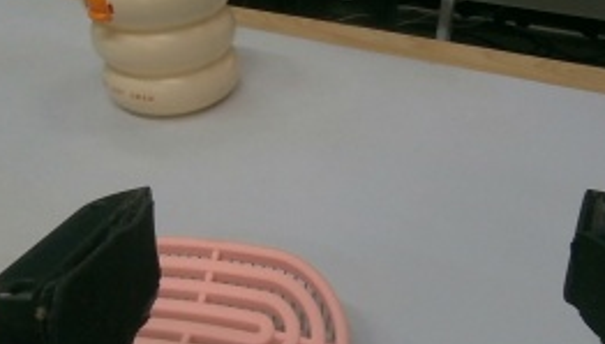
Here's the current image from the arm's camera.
Looking through the camera, the point at x=529, y=125 is about 14.0in away.
Of the two, the point at x=379, y=273 and the point at x=183, y=84, the farther is the point at x=183, y=84.
The point at x=86, y=17 lies at roughly 20.8in from the camera.
The real-world distance between the point at x=86, y=17 and the point at x=123, y=280 is approximately 20.5in.
Going straight from the point at x=529, y=125 to the point at x=379, y=273 covers 7.2in.
The estimated distance from the point at x=287, y=70 to the point at x=363, y=305 is 9.8in.
The z-distance from the camera to the point at x=123, y=280 is 3.1in.
Along the camera's viewing axis, the point at x=363, y=305 is 9.3in out.
